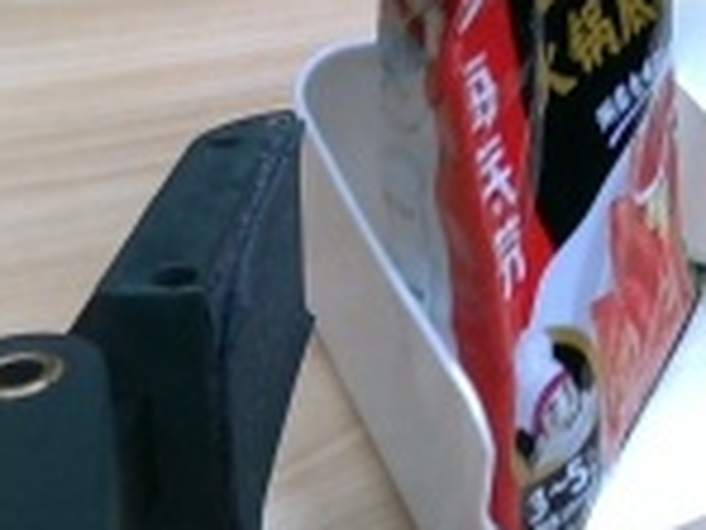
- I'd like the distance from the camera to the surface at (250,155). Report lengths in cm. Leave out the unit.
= 9.4
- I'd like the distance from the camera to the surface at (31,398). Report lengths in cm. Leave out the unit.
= 6.7
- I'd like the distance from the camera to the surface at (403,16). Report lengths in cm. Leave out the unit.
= 19.3
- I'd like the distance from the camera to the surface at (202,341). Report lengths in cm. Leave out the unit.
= 7.4
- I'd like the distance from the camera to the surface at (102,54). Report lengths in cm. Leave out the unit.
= 40.8
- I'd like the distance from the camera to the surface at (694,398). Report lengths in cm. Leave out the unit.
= 33.2
